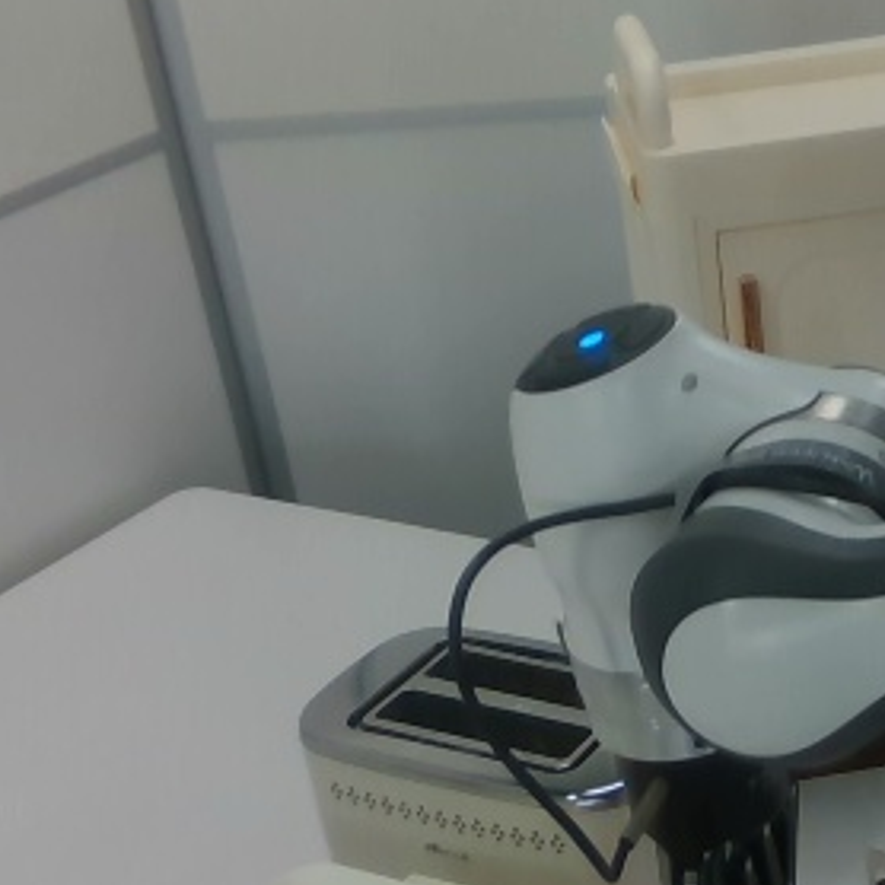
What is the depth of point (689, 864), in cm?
86.7
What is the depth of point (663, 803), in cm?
85.0
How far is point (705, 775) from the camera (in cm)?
83.6
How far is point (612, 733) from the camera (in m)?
0.828
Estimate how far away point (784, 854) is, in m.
0.947
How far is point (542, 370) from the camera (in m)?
0.745
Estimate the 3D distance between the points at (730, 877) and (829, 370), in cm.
24.9
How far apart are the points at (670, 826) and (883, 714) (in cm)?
20.0
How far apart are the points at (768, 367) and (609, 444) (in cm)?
6.9
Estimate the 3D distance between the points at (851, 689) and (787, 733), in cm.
2.9
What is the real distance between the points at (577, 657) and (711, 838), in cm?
10.5
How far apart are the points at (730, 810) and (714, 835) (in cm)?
1.5
